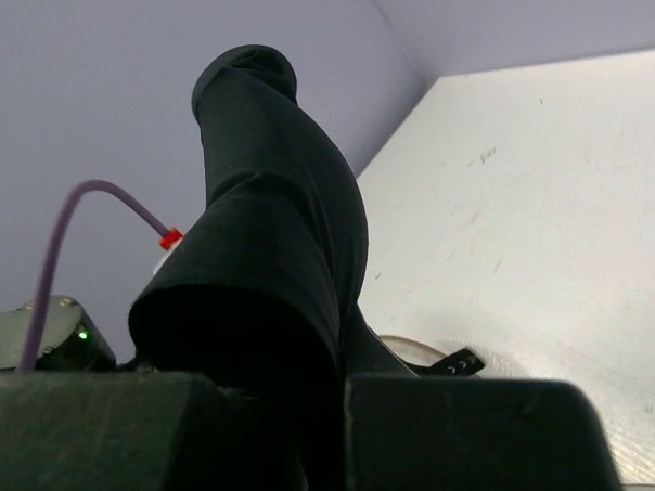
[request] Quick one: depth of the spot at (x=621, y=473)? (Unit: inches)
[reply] Roughly 10.6 in.
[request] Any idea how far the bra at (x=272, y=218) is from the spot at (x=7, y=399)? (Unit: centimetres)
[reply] I get 6.1 cm.
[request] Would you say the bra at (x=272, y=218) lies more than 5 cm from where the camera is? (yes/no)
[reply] Yes
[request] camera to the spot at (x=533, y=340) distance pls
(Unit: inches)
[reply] Looks like 14.3 in.
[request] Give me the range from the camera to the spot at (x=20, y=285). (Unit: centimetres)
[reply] Roughly 61.0 cm from the viewpoint.
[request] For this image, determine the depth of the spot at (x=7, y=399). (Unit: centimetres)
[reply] Around 3.4 cm.
